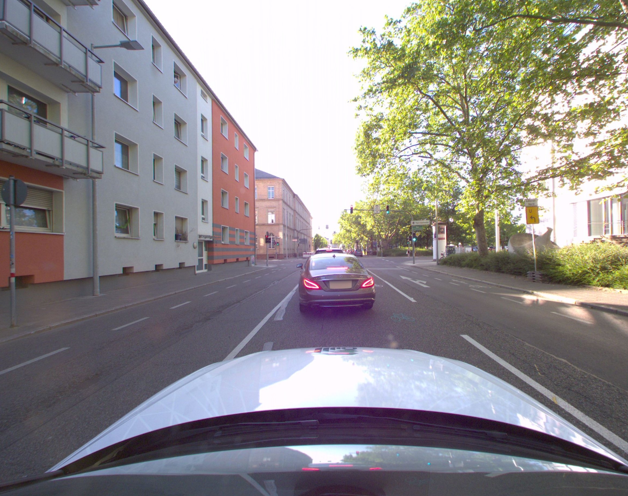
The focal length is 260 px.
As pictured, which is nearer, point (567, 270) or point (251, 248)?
point (567, 270)

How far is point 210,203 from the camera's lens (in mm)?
18614

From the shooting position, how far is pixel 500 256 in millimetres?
13348

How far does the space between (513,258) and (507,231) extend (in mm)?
44499

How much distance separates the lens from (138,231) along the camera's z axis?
12.0m

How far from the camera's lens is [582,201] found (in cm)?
2149

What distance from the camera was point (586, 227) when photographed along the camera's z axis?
69.7 feet

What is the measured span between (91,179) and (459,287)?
13466 millimetres

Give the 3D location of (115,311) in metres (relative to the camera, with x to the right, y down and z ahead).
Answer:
(-5.53, 1.76, 7.77)

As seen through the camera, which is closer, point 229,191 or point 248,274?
point 248,274

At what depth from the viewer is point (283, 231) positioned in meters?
46.3

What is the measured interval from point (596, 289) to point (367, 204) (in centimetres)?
4122

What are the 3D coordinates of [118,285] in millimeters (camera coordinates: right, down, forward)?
(-7760, 1461, 11056)

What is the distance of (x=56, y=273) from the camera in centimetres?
860

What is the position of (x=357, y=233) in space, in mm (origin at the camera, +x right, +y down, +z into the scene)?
(11637, -3709, 67626)

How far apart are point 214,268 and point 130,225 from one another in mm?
7836

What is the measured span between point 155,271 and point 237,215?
428 inches

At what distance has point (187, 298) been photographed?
9.42 m

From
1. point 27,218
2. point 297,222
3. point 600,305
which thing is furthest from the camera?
point 297,222

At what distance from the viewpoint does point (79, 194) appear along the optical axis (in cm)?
933

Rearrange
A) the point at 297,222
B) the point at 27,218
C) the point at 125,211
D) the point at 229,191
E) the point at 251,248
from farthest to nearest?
the point at 297,222
the point at 251,248
the point at 229,191
the point at 125,211
the point at 27,218

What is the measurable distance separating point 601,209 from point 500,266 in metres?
16.9
